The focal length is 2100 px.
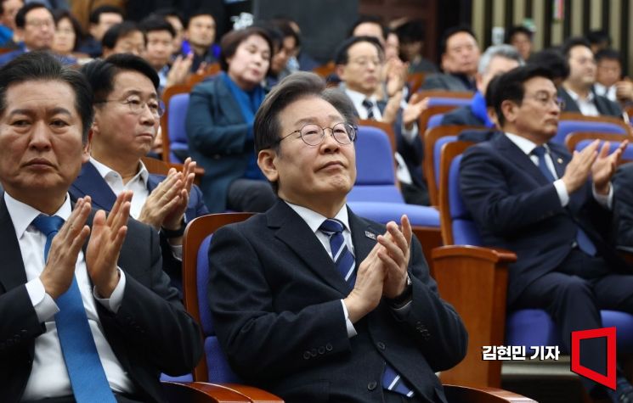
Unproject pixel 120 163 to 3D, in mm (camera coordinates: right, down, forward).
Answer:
(-514, -100, 5504)

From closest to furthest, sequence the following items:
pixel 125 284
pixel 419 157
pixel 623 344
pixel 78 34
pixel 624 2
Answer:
pixel 125 284 → pixel 623 344 → pixel 419 157 → pixel 78 34 → pixel 624 2

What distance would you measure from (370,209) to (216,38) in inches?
404

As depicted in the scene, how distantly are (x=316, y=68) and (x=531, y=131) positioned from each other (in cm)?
705

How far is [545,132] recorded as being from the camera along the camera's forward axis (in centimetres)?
700

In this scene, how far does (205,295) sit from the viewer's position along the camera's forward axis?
4.37 meters

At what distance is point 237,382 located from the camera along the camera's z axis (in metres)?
4.29

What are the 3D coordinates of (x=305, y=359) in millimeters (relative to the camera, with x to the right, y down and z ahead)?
(-21, 304, 4043)

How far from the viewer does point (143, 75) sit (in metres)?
5.63

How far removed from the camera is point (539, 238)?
6.47 metres

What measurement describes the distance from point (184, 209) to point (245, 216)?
284 millimetres

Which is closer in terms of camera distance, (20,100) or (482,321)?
(20,100)

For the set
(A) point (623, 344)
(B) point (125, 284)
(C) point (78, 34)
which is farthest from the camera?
(C) point (78, 34)

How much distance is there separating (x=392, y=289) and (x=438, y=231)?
3048mm

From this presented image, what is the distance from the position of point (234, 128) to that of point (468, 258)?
240 cm

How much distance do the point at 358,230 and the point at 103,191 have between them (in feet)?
2.89

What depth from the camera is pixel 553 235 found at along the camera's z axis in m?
6.48

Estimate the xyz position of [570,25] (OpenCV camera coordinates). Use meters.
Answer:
(2.25, -1.56, 18.59)

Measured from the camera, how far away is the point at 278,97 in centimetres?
463

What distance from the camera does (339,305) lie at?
4.08m

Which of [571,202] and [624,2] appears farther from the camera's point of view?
[624,2]

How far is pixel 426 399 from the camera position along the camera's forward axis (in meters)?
4.07

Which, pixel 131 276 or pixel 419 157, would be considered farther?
pixel 419 157
